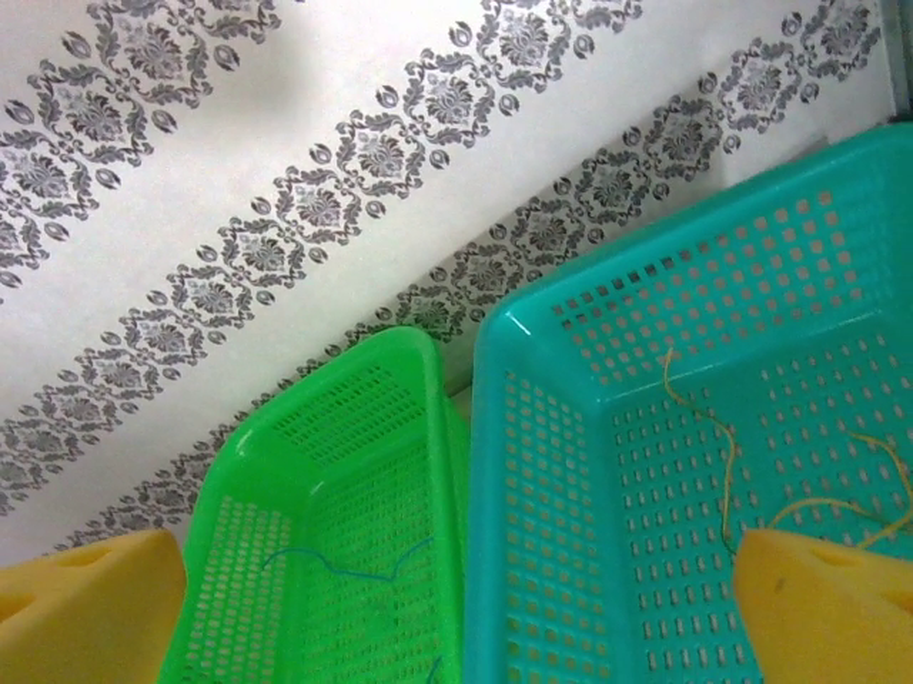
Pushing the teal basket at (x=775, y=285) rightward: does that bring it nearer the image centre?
no

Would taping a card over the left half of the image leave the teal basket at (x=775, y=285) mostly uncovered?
yes

